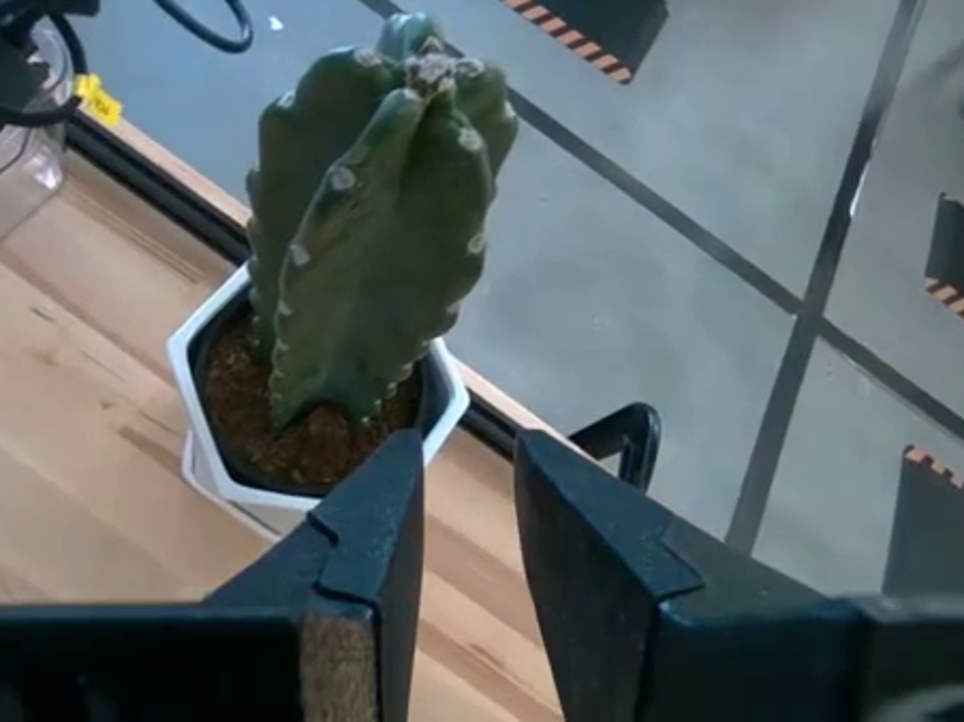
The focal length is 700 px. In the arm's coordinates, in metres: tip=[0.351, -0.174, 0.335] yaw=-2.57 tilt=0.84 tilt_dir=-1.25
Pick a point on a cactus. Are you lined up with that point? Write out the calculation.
Cactus: at (390, 133)
Going straight down, the gripper lands at: (272, 616)
Offset right in the picture ≈ -0.014 m (measured in the arm's xy plane; from this camera angle, the point appears right of the landing spot)
Offset up in the picture ≈ 0.066 m
Picture right, in the arm's axes = (cos(yaw), sin(yaw)) = (cos(-2.57), sin(-2.57)) = (-0.841, -0.541)
Picture up, in the arm's axes = (-sin(yaw), cos(yaw)) = (0.541, -0.841)
Move = offset right × picture right + offset up × picture up = -0.014 × (-0.841, -0.541) + 0.066 × (0.541, -0.841) = (0.047, -0.048) m
New position = tip + move = (0.351, -0.174) + (0.047, -0.048) = (0.398, -0.222) m
Length of the move = √(0.047² + (-0.048)²) = 0.067 m
Lined up (within 0.02 m)? 0.067 ≥ 0.02, so no
